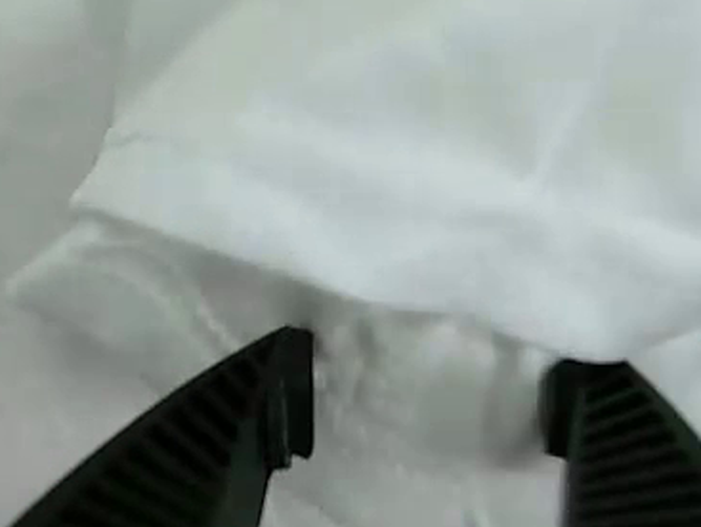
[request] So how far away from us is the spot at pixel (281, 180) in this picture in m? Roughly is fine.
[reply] That's 0.14 meters.
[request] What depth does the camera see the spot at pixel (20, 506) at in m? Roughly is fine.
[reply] Roughly 0.20 meters.
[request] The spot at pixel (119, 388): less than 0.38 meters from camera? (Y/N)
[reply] Y
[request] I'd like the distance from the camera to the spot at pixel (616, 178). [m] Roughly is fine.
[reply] I'd say 0.14 meters.
